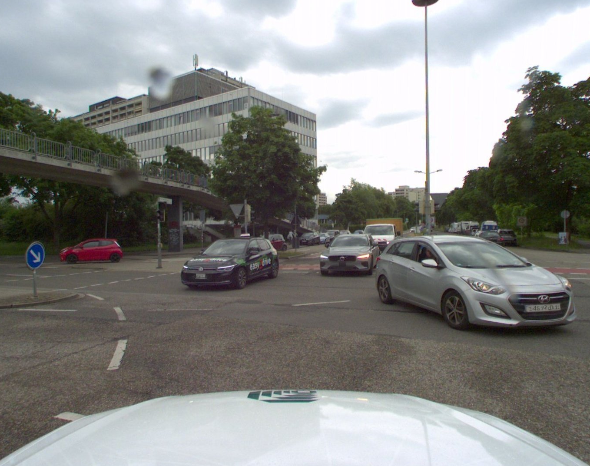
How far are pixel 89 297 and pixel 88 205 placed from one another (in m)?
31.2

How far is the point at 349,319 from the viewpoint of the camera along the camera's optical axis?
24.2 ft

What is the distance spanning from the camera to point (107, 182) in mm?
26390

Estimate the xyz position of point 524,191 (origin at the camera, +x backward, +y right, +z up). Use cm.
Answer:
(-3846, 2024, 363)

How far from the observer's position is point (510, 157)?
114ft

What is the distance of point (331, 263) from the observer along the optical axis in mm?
14676

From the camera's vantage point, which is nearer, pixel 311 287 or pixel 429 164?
pixel 311 287

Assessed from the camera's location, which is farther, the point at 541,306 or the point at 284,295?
the point at 284,295

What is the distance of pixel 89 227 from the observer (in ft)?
131

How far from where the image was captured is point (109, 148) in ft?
113

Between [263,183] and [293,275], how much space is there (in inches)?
370

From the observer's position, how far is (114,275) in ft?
54.3

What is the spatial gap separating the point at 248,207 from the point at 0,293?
12221 millimetres

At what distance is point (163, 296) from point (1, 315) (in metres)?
3.40

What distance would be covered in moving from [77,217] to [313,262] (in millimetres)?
28176

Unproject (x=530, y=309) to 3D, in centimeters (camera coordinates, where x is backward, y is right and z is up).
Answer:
(-615, 331, -107)

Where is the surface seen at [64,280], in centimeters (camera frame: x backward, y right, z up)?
(-1504, -848, -170)

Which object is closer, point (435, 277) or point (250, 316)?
point (435, 277)

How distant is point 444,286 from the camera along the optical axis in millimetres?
6999

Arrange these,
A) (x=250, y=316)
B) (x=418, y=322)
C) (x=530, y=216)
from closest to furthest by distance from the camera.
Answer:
(x=418, y=322) < (x=250, y=316) < (x=530, y=216)

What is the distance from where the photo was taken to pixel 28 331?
6649 mm

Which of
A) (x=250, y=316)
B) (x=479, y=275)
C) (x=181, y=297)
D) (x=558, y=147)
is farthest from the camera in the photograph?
(x=558, y=147)

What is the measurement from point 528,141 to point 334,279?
28.1 m
